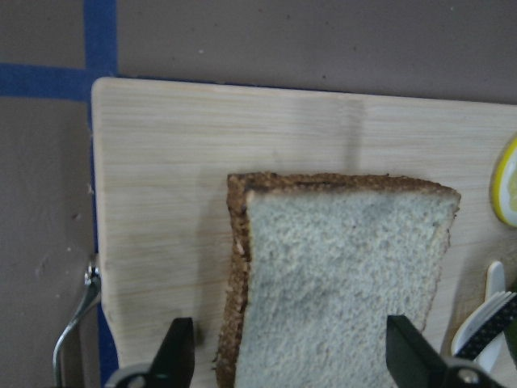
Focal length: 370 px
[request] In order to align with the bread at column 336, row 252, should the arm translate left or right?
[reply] right
